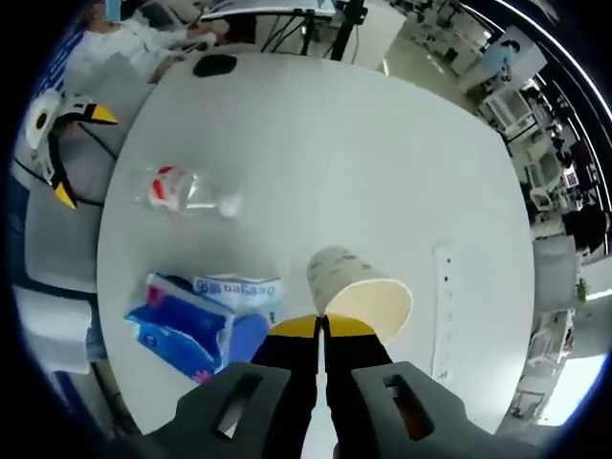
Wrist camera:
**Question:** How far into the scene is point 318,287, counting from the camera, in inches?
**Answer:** about 5.4 inches

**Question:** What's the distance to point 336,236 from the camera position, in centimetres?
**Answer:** about 27.0 centimetres

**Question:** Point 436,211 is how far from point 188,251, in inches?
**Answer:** about 15.7 inches

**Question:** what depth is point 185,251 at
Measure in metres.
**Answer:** about 0.220 metres

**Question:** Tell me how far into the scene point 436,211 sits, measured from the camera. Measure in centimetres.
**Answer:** about 32.2 centimetres

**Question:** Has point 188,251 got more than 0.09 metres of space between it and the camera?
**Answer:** yes

